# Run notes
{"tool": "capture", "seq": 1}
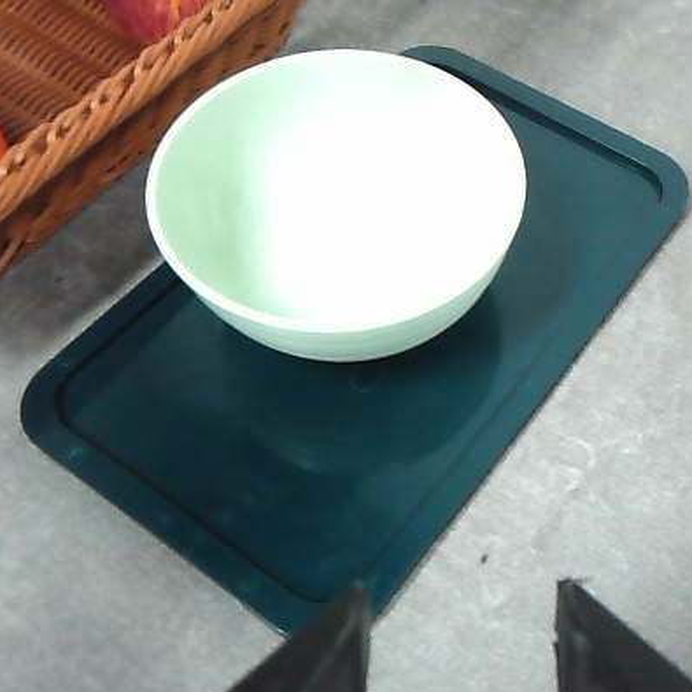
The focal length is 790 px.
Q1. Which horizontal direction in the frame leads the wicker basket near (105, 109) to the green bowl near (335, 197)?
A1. Right

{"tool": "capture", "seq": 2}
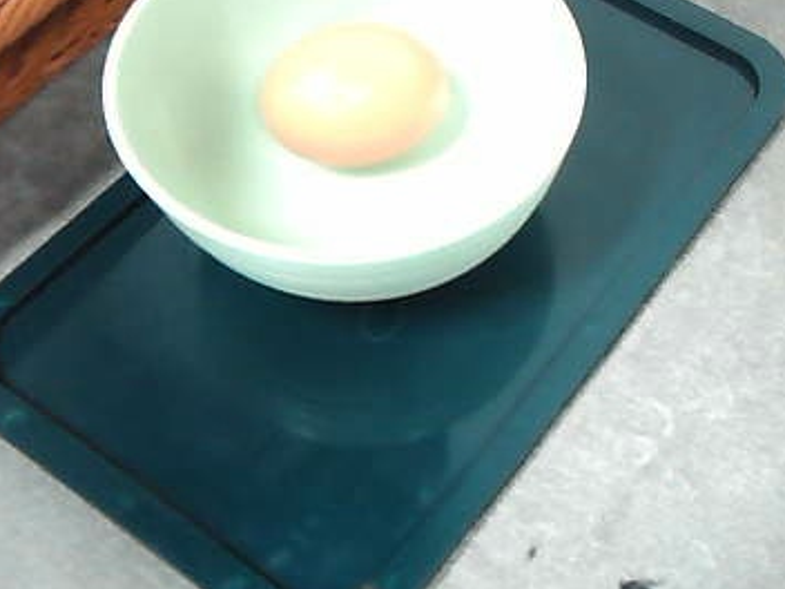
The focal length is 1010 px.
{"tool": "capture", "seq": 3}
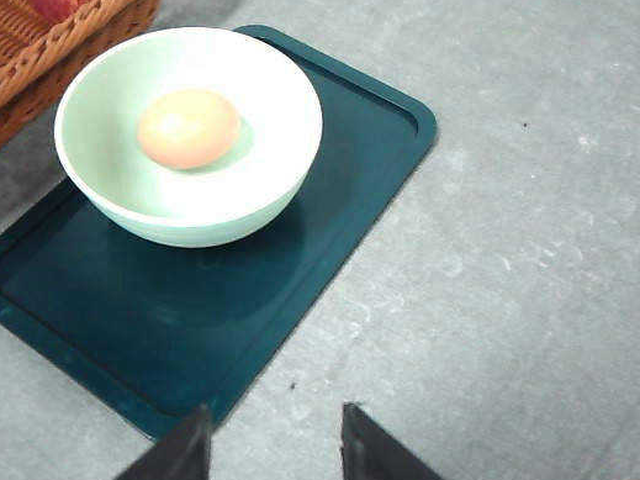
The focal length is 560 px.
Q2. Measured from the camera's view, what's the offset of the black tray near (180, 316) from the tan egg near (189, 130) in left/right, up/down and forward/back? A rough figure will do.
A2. 0 centimetres to the left, 10 centimetres down and 1 centimetre back

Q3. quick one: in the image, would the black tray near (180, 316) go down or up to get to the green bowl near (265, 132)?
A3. Up

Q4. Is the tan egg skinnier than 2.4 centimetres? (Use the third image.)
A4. No

